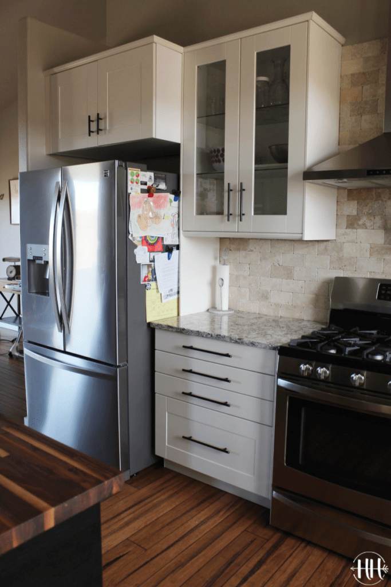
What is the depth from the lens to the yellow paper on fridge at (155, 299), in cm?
280.9
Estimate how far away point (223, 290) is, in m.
3.078
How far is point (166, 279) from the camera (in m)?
2.869
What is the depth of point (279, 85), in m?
2.453
